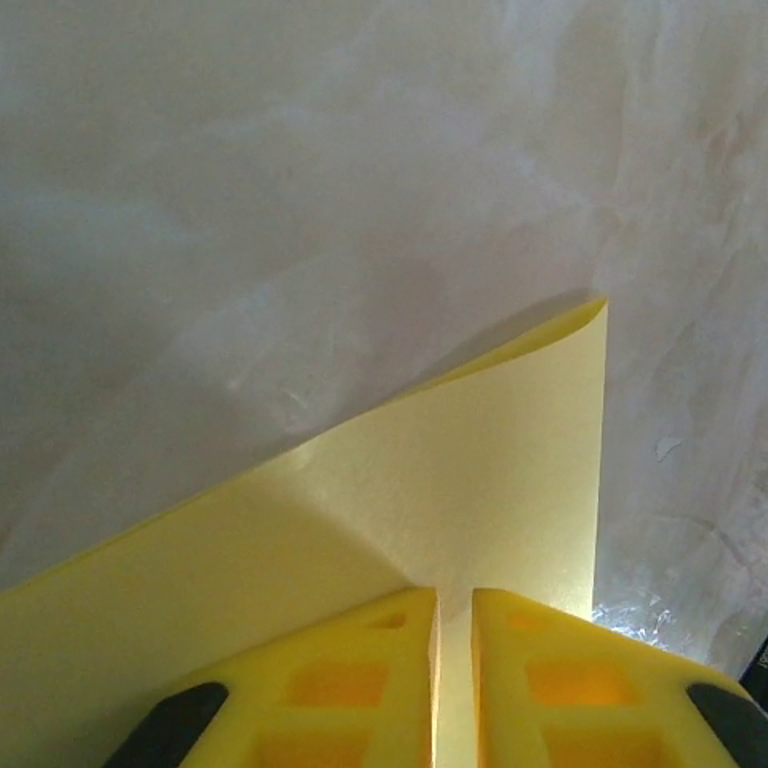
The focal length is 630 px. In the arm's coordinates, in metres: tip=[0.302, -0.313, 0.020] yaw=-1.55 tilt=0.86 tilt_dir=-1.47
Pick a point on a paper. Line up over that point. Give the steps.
Paper: pixel (458, 487)
Where the gripper would land: (431, 604)
Error right in the picture ≈ 0.005 m
Error up in the picture ≈ 0.019 m
Picture right, in the arm's axes = (cos(yaw), sin(yaw)) = (cos(-1.55), sin(-1.55)) = (0.021, -1.000)
Picture up, in the arm's axes = (-sin(yaw), cos(yaw)) = (1.000, 0.021)
Move = error right · picture right + error up · picture up = 0.005 · (0.021, -1.000) + 0.019 · (1.000, 0.021) = (0.019, -0.005) m
Target = tip + move = (0.302, -0.313) + (0.019, -0.005) = (0.321, -0.318) m
Length of the move = √(0.019² + (-0.005)²) = 0.01965 m
Lined up to begin with (within 0.02 m)? 0.01965 < 0.02, so yes
